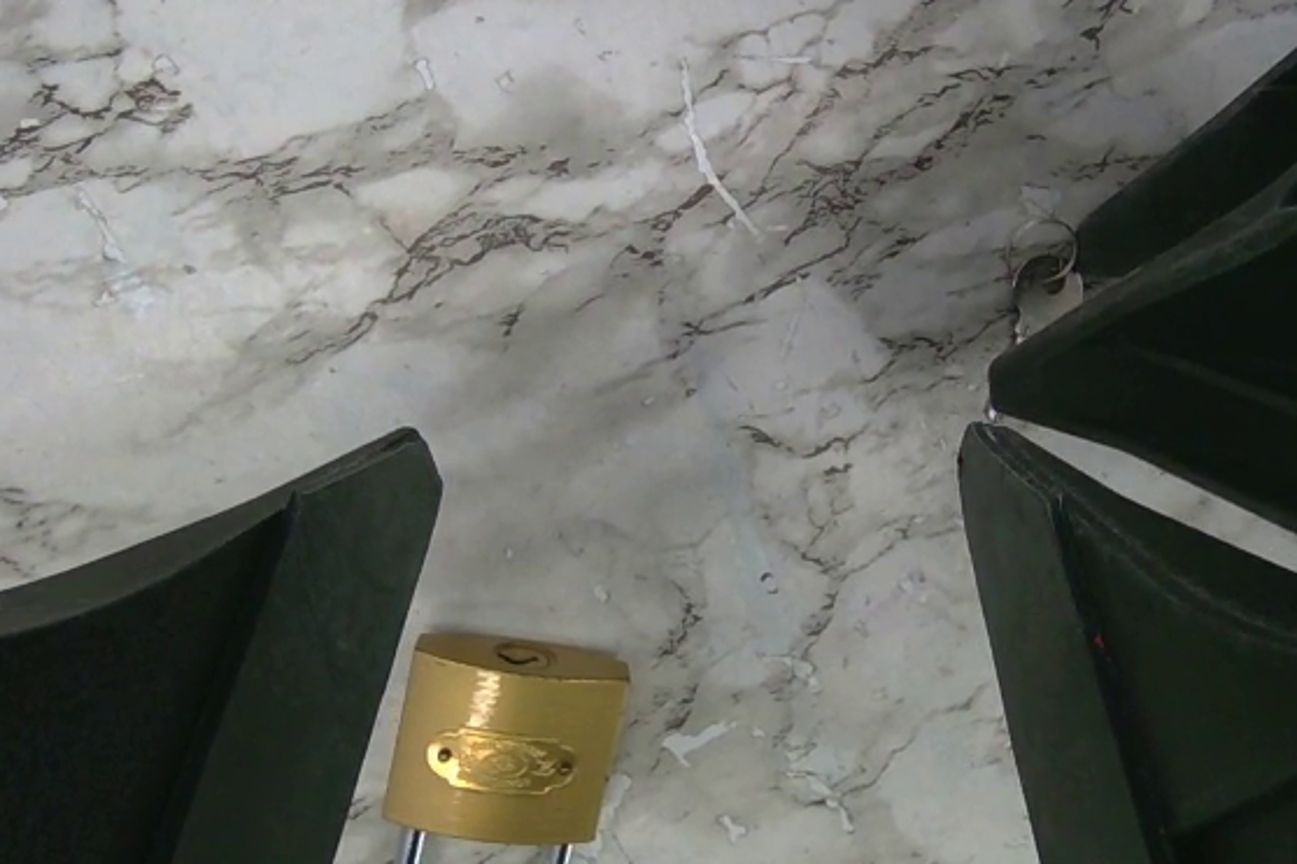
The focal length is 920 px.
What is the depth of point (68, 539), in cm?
19.3
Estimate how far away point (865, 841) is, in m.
0.233
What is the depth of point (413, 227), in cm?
20.0
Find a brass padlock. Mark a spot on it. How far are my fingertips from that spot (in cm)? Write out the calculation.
Where the fingertips would meet: at (695, 447), depth: about 14.9 cm
Brass padlock: at (511, 723), depth: about 19.6 cm
Forward = object depth - fingertip depth = 19.6 - 14.9 = 4.7 cm
Right of the fingertips: about -4.2 cm
Down from the fingertips: about 6.6 cm
Distance = sqrt(forward^2 + right^2 + down^2) = sqrt(4.7^2 + (-4.2)^2 + 6.6^2) = 9.1 cm
